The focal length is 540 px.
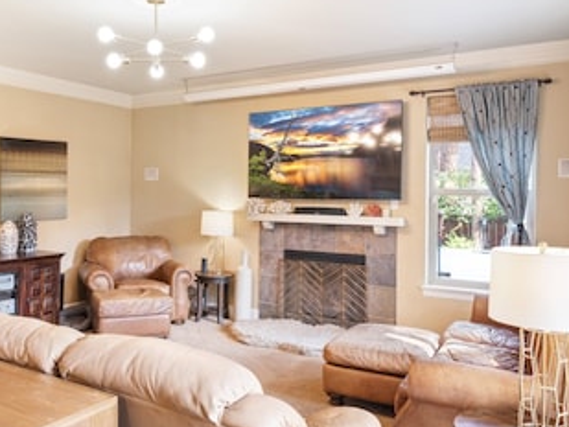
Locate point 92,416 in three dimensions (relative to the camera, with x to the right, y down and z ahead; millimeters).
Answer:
(-522, 548, 1405)

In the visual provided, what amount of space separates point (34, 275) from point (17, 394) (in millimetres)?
3752

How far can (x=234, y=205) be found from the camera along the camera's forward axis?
6.19 meters

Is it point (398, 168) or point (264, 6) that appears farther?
point (398, 168)

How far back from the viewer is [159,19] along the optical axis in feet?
12.2

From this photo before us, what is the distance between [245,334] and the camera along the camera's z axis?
5320 mm

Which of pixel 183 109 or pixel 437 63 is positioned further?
pixel 183 109

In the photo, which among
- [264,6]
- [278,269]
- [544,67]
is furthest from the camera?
[278,269]

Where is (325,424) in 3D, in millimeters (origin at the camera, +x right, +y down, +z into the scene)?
(135, 789, 2100)

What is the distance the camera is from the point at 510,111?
4848 mm

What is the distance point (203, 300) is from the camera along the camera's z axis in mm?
6123

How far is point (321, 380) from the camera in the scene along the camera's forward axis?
14.0ft

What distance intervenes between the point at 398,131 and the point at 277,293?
2149 mm

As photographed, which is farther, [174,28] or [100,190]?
[100,190]

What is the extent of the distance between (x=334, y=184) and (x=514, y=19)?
2.20 m

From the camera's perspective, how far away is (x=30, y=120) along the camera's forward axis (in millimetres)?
5370

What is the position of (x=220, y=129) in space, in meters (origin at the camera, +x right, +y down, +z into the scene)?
(-0.79, -0.99, 6.21)

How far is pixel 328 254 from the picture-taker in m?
5.73

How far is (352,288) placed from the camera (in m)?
5.62

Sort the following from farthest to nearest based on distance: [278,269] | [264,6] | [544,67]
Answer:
[278,269]
[544,67]
[264,6]

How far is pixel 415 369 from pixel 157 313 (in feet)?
9.67

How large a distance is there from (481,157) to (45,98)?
14.5 ft

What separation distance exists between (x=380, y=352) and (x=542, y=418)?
120 cm
